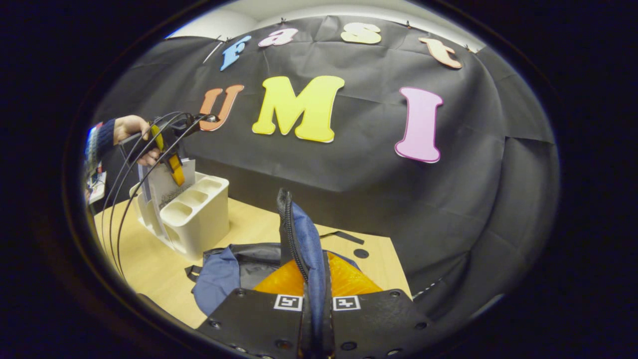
Out of the spot at column 434, row 226 and the blue schoolbag at column 219, row 274, the one further from the camera is the spot at column 434, row 226.
The camera is separated from the spot at column 453, row 193 by 43.2 centimeters.
The distance between the lens and the spot at column 307, row 100 is 51.5 centimeters.
Checking the spot at column 280, row 114 against the bookshelf at column 199, row 219, the one with less depth is the bookshelf at column 199, row 219.
The scene depth at the spot at column 361, row 128 is 48.5 centimeters.
Between the spot at column 385, row 130 and the spot at column 357, row 218, the more distant from the lens is the spot at column 357, row 218.
The blue schoolbag at column 219, row 274 and the bookshelf at column 199, row 219 are 15.3 centimeters apart.
